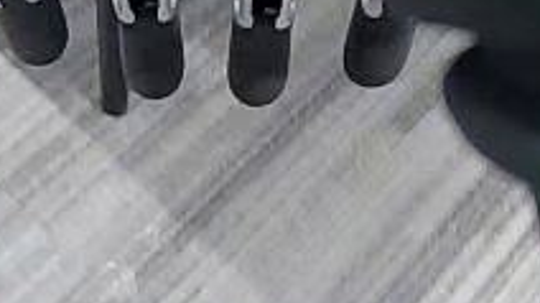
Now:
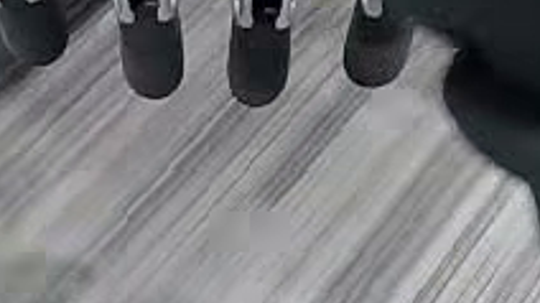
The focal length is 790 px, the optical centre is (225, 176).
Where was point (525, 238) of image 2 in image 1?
out of view
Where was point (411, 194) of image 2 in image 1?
hidden
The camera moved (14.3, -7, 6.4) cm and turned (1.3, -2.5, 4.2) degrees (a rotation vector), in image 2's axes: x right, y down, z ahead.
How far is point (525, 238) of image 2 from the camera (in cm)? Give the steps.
Same point in image 1: out of view, so can't triangulate
Estimated depth: about 71.1 cm
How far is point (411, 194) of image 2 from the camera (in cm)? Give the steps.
Same point in image 1: hidden, so can't triangulate
Estimated depth: about 71.4 cm
